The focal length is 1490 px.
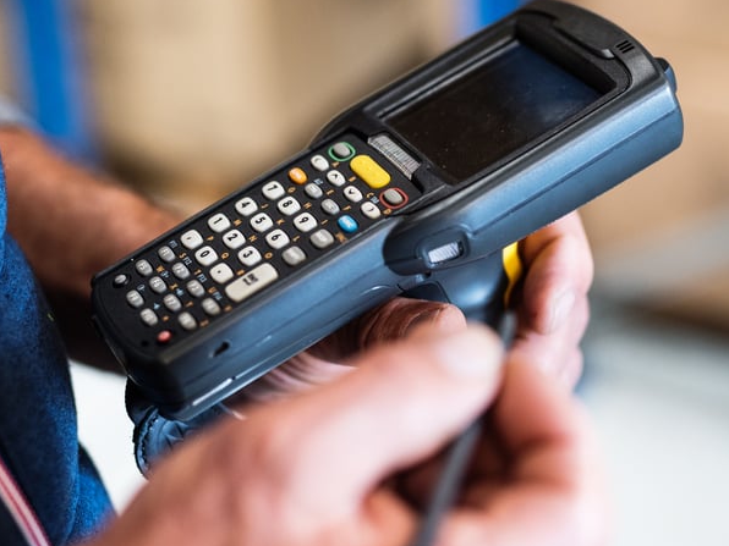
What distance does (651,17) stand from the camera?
1.58 metres

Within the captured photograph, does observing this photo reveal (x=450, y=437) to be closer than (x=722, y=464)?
Yes

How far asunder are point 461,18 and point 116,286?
1.25m

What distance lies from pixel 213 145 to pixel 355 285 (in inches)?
50.8

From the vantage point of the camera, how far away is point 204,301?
1.86ft

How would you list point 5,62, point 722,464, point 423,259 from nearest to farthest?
point 423,259, point 722,464, point 5,62

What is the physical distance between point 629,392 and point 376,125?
105 centimetres

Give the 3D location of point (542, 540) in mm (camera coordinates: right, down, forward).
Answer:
(47, 70, 393)

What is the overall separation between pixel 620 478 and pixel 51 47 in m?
0.88

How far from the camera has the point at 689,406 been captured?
1.61m

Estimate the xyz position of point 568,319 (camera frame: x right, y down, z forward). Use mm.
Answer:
(85, 19, 623)

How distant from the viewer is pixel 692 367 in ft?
5.41

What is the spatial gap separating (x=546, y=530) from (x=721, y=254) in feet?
4.21

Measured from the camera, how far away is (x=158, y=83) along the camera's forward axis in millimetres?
1839

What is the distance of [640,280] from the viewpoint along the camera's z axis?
168cm

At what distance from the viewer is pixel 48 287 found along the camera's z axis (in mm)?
702

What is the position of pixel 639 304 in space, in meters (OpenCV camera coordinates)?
(0.31, 0.04, 1.70)

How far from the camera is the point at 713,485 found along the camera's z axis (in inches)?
59.8

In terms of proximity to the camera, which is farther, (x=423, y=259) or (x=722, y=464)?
(x=722, y=464)

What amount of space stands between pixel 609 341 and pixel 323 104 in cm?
48

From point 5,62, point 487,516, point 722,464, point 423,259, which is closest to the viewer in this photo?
point 487,516

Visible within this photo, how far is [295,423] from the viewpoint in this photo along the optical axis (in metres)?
0.41

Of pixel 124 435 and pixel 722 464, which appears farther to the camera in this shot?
pixel 722 464
